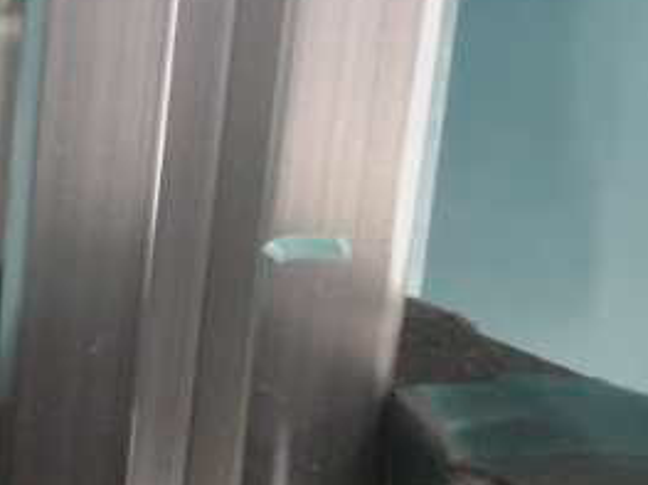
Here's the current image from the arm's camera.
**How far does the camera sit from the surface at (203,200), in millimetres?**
Estimated at 111 mm.

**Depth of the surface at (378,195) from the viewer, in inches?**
The depth is 4.4 in.

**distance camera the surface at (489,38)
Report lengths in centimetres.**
It's about 16.8 cm away.

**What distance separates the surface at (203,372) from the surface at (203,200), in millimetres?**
About 13 mm, straight-line.

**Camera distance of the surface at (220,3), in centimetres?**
Somewhere near 10.9 cm.

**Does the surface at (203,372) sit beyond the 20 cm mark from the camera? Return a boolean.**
false

